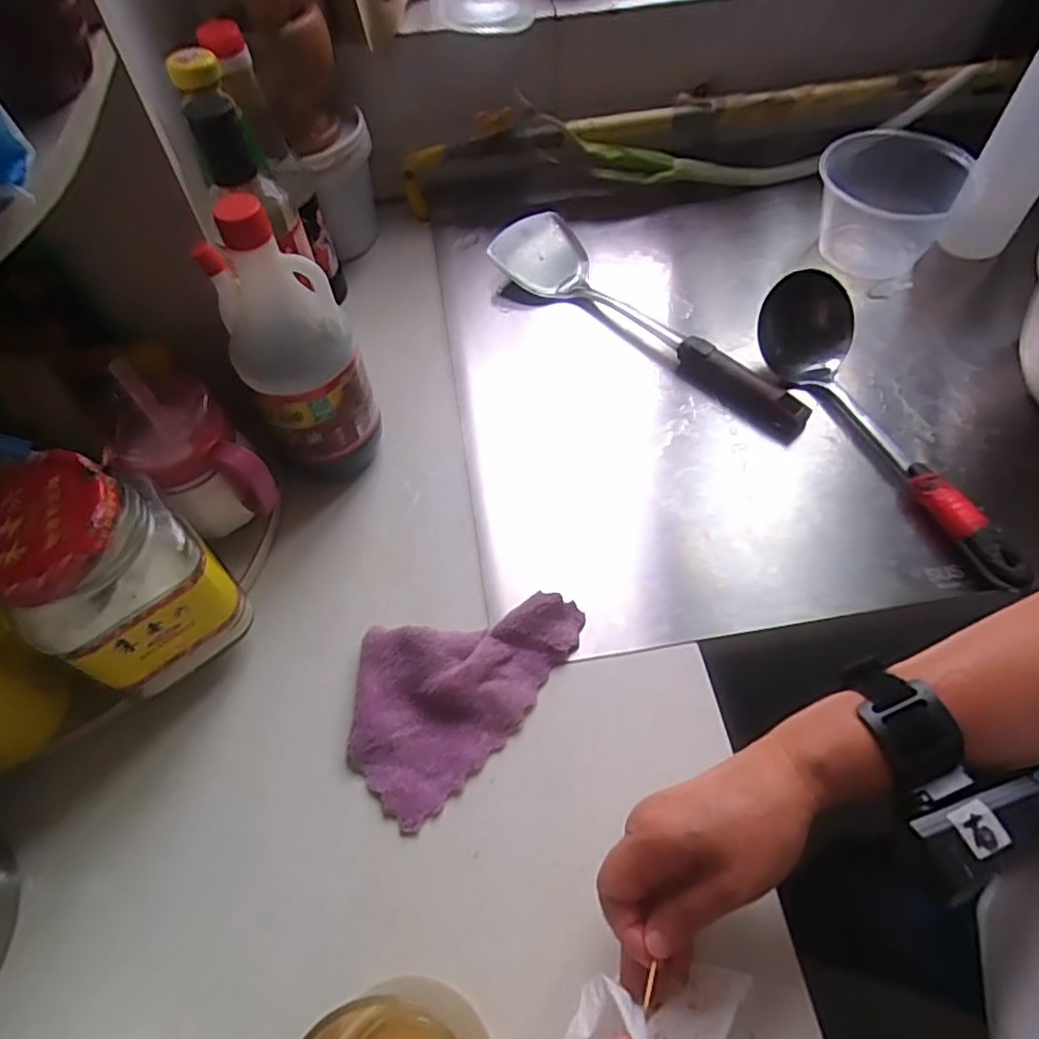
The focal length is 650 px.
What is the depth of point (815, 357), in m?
0.474
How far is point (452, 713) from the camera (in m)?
0.423
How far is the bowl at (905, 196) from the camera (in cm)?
65.5
